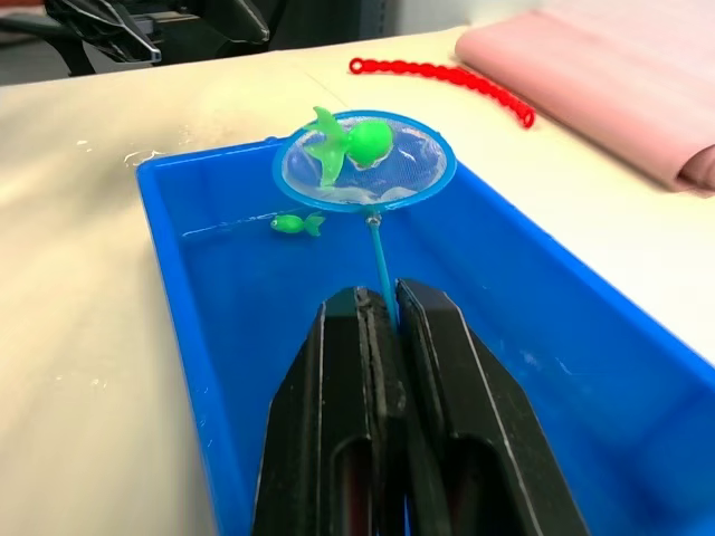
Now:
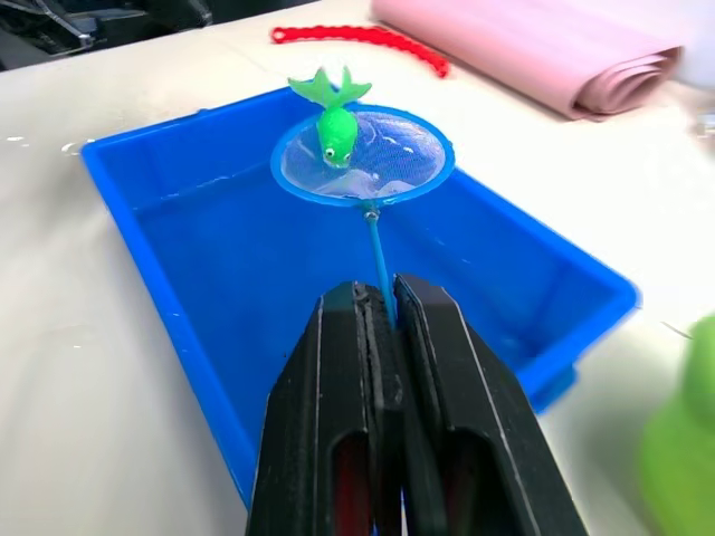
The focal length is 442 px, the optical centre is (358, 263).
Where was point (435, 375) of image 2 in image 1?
on the gripper
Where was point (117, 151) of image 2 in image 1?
[173, 173]
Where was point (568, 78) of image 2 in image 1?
[676, 147]
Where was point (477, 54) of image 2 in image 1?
[569, 107]
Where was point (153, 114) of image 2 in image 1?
[220, 133]
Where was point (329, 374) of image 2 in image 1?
on the gripper
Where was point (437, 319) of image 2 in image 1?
on the gripper
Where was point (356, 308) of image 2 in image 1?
on the gripper
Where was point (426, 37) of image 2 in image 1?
[512, 84]
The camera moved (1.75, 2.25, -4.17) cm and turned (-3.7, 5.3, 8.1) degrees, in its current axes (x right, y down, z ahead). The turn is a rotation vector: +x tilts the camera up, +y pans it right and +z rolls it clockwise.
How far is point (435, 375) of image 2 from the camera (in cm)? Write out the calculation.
In image 1: it moves with the camera, so can't triangulate
Depth by eye ≈ 6.2 cm
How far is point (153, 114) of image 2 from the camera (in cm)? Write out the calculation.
In image 1: (220, 133)
Lens distortion: small
Without the rotation = (220, 133) rotated by (3.7, -5.3, -8.1) degrees = (150, 121)
Parallax in y = 121 - 114 = 7 px, too small to triangulate
Depth by eye ≈ 50.5 cm
